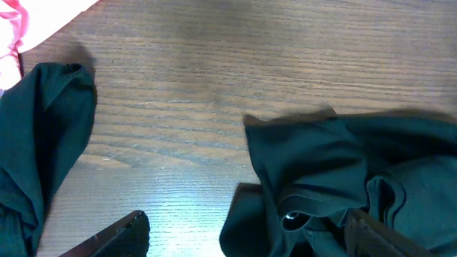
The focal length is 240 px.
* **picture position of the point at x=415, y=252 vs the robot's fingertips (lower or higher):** lower
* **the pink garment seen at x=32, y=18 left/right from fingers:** left 21 cm
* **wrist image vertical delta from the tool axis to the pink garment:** up 7 cm
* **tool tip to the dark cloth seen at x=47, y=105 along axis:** 12 cm
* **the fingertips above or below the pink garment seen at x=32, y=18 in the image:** below
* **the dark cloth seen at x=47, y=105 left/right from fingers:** left 16 cm
